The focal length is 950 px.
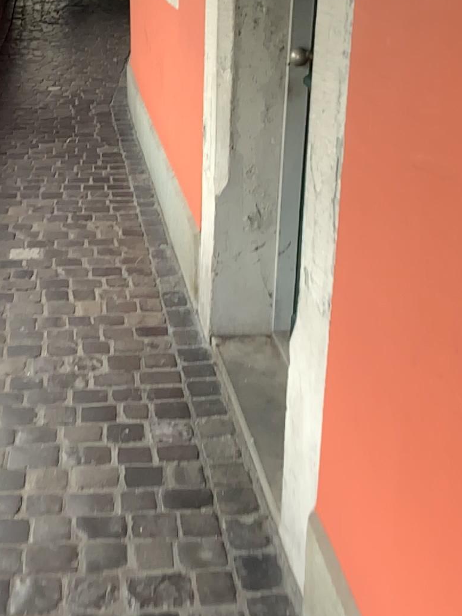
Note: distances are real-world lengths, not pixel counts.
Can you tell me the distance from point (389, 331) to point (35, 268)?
7.14ft

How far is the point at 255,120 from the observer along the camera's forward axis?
2534 millimetres

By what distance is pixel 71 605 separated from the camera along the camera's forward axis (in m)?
1.86

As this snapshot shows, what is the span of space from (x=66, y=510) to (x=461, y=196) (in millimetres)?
1371

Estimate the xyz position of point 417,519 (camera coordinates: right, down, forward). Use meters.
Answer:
(0.23, 0.27, 1.25)

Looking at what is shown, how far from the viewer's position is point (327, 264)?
5.45ft

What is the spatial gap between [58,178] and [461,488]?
3344 millimetres

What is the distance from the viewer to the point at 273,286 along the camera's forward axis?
2.72 meters

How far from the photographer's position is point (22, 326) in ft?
9.49

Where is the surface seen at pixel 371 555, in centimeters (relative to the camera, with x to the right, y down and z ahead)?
(21, 36, 145)

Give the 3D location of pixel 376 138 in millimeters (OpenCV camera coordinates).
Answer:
(199, -232, 1309)

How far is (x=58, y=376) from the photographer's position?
264cm

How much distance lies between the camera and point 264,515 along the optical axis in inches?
83.8

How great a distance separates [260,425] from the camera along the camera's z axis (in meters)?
2.45

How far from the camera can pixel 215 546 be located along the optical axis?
204 centimetres
